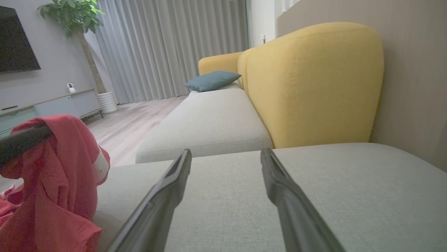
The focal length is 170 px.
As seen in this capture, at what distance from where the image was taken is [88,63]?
289.4 centimetres

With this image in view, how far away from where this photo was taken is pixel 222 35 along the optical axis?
3.315 meters

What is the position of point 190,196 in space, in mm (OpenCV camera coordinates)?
(-64, 109, 331)

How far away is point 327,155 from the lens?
0.412 meters

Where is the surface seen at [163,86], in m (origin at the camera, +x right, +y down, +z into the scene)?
(-1.301, -1.160, 3.705)

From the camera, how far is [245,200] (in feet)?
0.999

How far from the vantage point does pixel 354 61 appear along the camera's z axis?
0.464 meters

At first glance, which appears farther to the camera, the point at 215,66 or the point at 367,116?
the point at 215,66

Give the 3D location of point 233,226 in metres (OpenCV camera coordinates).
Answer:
(0.015, 0.131, 0.262)

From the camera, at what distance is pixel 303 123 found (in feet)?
1.792

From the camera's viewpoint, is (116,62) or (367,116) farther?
(116,62)

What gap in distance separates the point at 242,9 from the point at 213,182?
3763 mm

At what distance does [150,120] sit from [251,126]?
193.5cm

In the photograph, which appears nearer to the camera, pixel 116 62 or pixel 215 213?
pixel 215 213

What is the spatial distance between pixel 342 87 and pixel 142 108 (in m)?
3.257

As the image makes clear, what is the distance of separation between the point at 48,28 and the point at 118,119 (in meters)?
1.613

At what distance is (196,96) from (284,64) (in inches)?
41.06

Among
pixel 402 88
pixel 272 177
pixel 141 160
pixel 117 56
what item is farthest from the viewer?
pixel 117 56

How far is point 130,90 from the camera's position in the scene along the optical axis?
12.288 feet

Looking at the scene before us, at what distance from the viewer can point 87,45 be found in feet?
9.327

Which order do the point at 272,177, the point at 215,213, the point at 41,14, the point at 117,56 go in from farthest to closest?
the point at 117,56 > the point at 41,14 > the point at 215,213 > the point at 272,177

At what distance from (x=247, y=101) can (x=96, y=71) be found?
3.164 metres

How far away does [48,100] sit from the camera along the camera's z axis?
1.959 meters
